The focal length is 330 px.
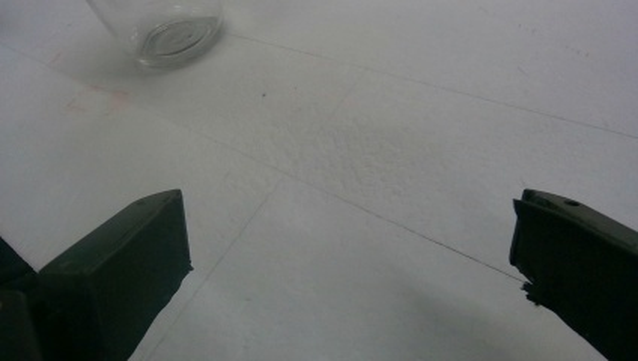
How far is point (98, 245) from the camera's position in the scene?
0.204 ft

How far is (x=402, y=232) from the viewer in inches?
5.88

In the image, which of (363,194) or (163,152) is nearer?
(363,194)

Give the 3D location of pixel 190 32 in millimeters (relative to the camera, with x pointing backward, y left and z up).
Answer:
(-273, 107, 126)

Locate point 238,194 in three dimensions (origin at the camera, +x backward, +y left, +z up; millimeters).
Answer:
(-174, 42, -7)

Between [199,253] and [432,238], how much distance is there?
11.0cm

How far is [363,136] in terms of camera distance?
0.600ft

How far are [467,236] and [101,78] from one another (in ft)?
0.928

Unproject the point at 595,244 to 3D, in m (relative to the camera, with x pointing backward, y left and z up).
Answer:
(-0.067, -0.057, -0.013)

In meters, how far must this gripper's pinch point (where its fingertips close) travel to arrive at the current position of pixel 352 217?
0.046

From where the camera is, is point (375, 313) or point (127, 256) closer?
point (127, 256)

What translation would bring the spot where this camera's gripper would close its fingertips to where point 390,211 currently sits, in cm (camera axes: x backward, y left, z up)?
(-4.3, -2.6, -0.6)

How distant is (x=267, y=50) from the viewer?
0.241m

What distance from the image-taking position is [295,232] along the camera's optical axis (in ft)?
0.515

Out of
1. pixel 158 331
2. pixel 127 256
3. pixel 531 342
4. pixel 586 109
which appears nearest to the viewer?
pixel 127 256

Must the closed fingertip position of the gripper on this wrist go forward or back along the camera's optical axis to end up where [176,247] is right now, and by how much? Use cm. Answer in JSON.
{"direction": "back", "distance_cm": 3.1}

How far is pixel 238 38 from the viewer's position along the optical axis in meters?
0.257

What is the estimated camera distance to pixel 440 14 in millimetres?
234

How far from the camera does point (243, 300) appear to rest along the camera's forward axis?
0.144 m

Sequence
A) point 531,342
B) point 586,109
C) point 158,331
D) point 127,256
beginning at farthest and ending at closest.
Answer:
point 586,109, point 158,331, point 531,342, point 127,256

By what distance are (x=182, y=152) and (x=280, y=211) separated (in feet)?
0.257

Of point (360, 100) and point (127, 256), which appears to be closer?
point (127, 256)

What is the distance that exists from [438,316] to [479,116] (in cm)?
11.0

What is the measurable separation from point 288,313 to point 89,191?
0.144 meters

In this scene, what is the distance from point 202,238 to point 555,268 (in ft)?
0.471

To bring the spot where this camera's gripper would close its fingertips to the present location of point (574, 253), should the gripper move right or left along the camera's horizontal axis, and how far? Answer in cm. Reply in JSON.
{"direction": "right", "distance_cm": 4.8}

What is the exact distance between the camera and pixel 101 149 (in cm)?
21.1
